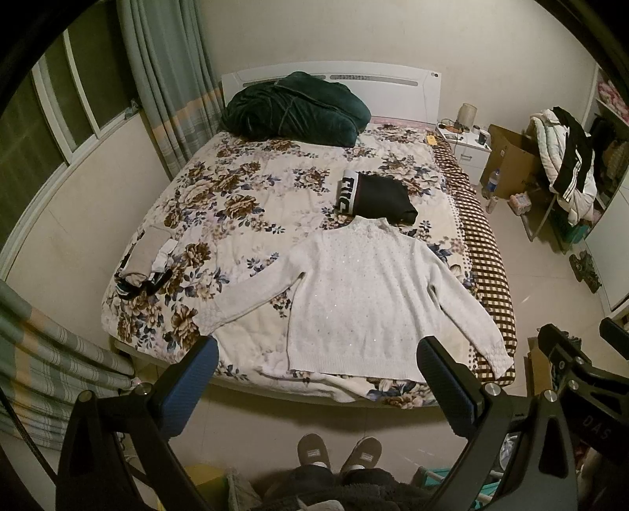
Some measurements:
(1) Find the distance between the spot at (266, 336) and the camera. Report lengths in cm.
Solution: The depth is 69.0 cm.
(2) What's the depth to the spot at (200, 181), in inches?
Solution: I'd say 47.0 in.
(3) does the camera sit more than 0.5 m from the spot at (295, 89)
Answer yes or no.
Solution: yes
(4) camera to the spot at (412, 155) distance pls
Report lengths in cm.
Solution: About 120.2 cm from the camera.
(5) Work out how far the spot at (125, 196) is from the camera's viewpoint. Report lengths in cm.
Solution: About 112.3 cm.
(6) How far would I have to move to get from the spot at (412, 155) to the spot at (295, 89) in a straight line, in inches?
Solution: I'd say 33.5 in.
